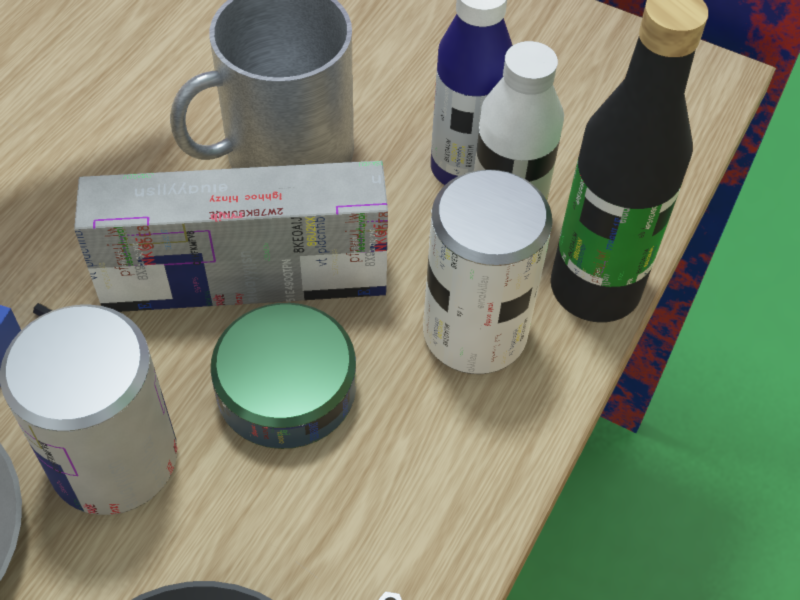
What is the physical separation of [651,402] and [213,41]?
0.879 m

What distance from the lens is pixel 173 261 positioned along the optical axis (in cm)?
67.1

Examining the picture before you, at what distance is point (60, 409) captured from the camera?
0.547 metres

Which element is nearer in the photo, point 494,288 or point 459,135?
point 494,288

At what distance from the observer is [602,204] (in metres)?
0.625

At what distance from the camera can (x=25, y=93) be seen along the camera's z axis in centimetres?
81.5

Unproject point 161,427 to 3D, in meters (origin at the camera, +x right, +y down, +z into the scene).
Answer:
(-0.129, 0.069, 0.606)

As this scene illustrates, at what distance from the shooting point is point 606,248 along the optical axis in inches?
25.68

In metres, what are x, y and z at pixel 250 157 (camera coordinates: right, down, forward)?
(-0.099, -0.094, 0.743)

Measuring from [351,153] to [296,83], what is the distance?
0.109 meters

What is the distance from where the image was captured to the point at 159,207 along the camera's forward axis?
0.647 m

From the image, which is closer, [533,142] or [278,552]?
[278,552]

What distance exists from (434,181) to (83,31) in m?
0.301

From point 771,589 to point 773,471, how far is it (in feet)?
0.492

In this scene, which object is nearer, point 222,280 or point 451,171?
point 222,280

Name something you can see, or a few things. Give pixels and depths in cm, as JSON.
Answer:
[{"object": "bottle", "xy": [523, 118], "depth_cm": 65.6}, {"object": "mug", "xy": [278, 105], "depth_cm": 69.4}]

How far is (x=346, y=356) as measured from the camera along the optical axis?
2.149ft

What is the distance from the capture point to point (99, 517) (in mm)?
632
